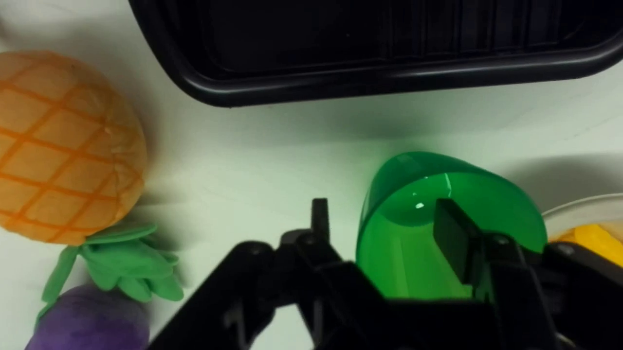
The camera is 21.1 centimetres above the table.
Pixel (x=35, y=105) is 6.2 centimetres above the table.
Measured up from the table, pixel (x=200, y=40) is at 0.0 centimetres.
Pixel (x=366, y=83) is 2.6 centimetres above the table.
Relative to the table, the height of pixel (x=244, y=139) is 0.0 centimetres.
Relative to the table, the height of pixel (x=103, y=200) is 5.1 centimetres.
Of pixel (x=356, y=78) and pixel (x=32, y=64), pixel (x=32, y=64) is higher.
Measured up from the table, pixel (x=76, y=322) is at 4.6 centimetres.
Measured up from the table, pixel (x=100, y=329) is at 4.3 centimetres.
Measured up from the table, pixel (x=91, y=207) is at 5.5 centimetres.
